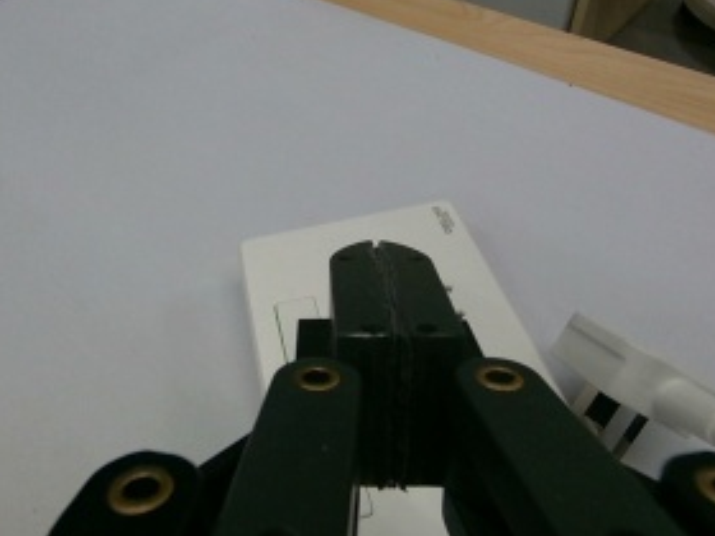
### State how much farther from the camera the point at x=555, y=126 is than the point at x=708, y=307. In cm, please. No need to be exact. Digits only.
7

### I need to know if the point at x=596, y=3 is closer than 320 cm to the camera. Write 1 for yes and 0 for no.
1

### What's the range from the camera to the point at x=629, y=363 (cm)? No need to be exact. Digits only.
15

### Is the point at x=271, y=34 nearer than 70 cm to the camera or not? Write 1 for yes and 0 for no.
1

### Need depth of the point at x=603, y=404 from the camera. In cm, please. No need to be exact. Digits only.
16

